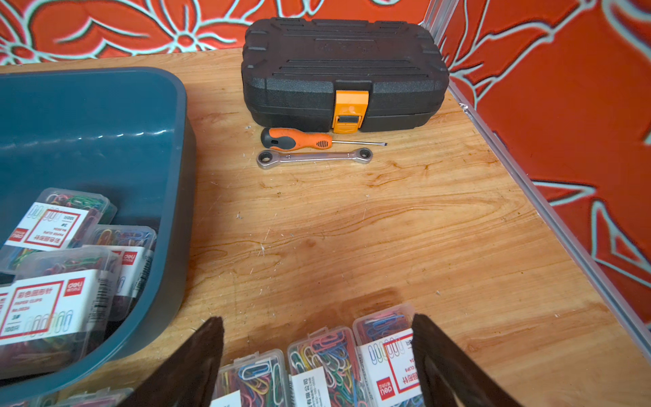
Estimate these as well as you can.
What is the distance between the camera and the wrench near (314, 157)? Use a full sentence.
The estimated depth of the wrench near (314, 157) from the camera is 10.8 in.
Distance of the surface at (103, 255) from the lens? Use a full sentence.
Along the camera's viewing axis, the surface at (103, 255) is 6.5 in out.
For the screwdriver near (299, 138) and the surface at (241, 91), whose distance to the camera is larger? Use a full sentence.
Comparing the screwdriver near (299, 138) with the surface at (241, 91), the object at greater depth is the surface at (241, 91).
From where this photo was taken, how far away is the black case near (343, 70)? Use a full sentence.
The distance from the camera to the black case near (343, 70) is 10.0 in.
